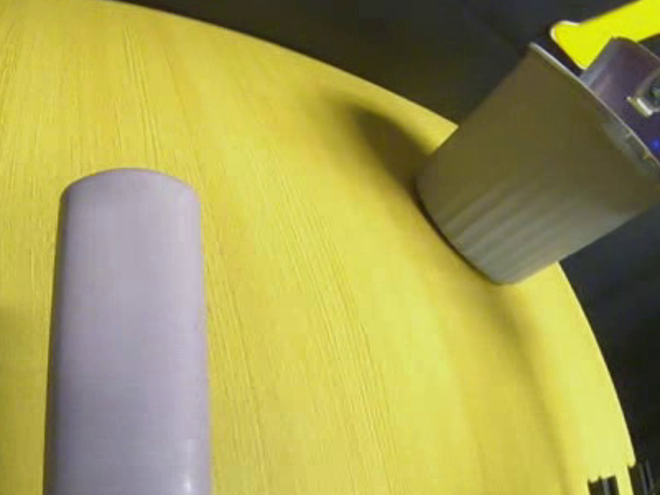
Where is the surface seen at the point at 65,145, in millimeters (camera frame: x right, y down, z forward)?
(-168, -86, 319)

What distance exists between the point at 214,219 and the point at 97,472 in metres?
0.28

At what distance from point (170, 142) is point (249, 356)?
197 millimetres

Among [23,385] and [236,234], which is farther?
[236,234]

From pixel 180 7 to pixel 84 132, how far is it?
0.32 m

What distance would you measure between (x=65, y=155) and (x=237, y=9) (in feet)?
1.22

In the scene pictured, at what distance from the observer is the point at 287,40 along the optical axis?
63.3cm

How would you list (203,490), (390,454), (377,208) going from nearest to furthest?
(203,490)
(390,454)
(377,208)

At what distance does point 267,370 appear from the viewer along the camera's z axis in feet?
0.98

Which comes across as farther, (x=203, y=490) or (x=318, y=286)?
(x=318, y=286)

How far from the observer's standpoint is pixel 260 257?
354 mm

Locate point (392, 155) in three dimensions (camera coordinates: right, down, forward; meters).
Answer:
(0.076, -0.118, 0.590)

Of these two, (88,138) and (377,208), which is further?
(377,208)

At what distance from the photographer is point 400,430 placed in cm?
33.7

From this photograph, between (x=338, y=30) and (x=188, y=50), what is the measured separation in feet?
0.69

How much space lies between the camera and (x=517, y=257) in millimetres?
516

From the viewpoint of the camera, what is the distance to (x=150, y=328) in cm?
11.2

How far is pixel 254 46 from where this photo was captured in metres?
0.59

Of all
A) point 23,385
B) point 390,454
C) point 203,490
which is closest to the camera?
point 203,490

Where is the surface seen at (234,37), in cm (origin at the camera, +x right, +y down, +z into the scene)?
(-8.5, -29.1, 58.9)

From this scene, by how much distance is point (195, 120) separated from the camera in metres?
0.42

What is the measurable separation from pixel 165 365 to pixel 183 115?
0.35 meters

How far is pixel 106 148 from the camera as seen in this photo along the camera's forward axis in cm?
33.8
